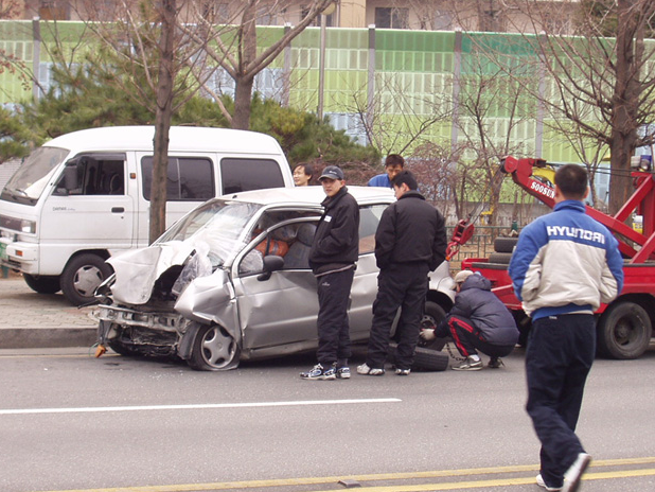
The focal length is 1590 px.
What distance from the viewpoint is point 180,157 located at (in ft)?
71.3

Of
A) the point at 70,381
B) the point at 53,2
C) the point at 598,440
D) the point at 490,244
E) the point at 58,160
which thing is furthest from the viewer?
the point at 53,2

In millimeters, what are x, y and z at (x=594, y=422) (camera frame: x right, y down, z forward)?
(2058, 1362, 12245)

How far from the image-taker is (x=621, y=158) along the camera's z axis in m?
24.3

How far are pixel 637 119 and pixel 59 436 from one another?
15.1 metres

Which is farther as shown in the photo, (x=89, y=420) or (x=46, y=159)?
(x=46, y=159)

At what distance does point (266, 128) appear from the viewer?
31.3 metres

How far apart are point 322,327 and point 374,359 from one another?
32.0 inches

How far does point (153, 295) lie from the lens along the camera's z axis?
49.8ft

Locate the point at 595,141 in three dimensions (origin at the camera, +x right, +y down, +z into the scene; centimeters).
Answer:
(647, -252, 3833)

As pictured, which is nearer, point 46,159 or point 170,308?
point 170,308

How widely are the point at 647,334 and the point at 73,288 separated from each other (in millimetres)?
7536

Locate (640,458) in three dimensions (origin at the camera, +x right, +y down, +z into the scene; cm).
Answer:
(206, 140, 1046)

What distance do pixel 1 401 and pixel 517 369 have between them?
602cm

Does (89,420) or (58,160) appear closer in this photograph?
(89,420)

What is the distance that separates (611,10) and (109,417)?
14.7 meters

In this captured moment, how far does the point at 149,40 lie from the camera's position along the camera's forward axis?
75.0ft

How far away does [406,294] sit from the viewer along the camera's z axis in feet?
49.0

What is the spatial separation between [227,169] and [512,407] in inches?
383

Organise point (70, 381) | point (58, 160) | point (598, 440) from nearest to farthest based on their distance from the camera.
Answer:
point (598, 440), point (70, 381), point (58, 160)

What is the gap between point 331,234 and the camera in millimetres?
14355

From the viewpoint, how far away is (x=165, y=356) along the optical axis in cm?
1626

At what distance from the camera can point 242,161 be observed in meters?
22.1
